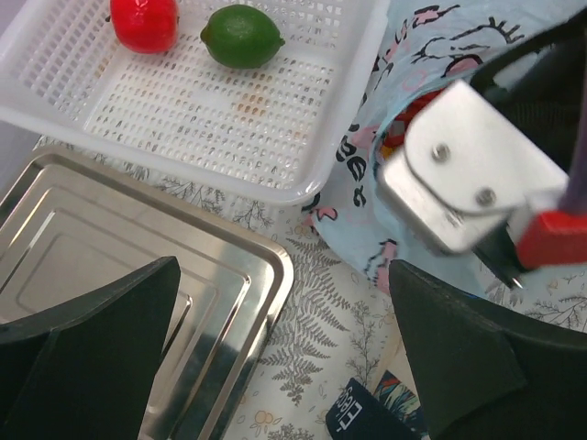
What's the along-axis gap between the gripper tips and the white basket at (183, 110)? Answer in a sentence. The remaining forward travel before the fingers are even with the white basket at (183, 110) is 29.5 cm.
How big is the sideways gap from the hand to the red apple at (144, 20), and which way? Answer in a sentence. With respect to the gripper tips, the lateral displacement of the red apple at (144, 20) is 15.8 cm to the left.
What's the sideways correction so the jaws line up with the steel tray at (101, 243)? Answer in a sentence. To line the gripper up with the steel tray at (101, 243), it needs to move 20.1 cm to the left.
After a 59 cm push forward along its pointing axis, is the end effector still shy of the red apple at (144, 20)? No
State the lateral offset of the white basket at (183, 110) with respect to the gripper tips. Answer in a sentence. The side offset from the fingertips to the white basket at (183, 110) works out to 12.3 cm to the left.
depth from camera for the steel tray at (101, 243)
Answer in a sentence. The steel tray at (101, 243) is at a depth of 39.0 cm.
